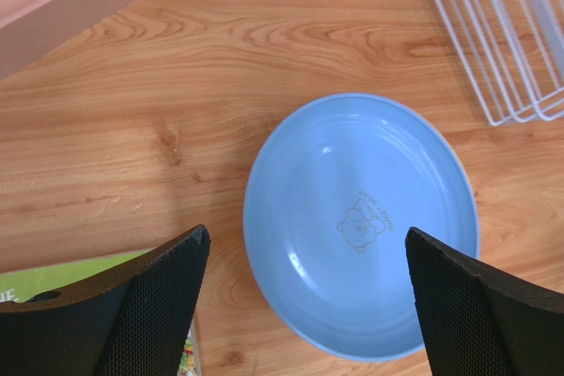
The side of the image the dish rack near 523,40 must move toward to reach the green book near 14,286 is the left.
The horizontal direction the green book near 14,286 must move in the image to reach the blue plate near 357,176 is right.
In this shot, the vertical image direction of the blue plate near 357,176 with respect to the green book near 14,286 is up.
